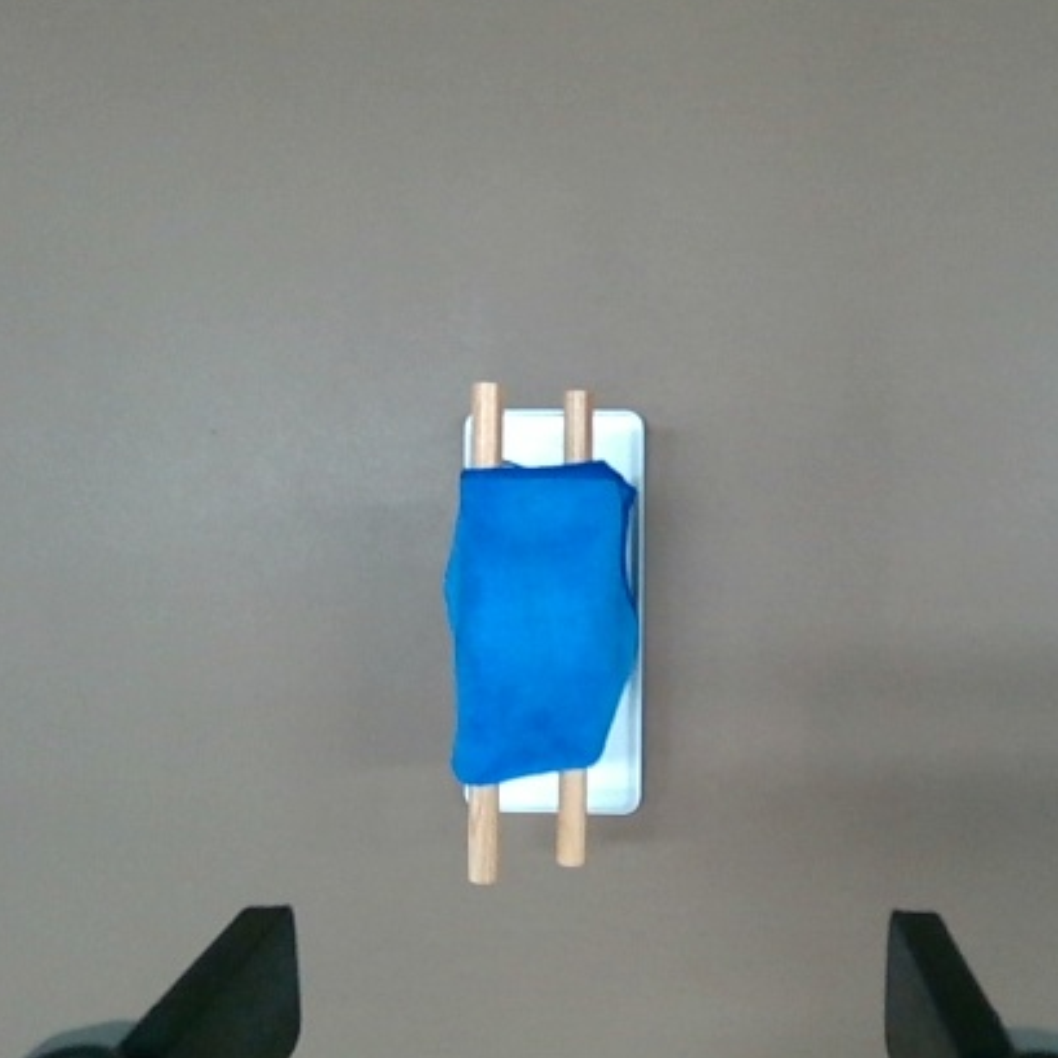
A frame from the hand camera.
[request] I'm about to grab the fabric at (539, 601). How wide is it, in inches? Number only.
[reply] 3.7
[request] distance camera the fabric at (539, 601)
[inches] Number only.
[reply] 18.8
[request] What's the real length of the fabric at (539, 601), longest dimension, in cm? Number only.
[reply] 14.6
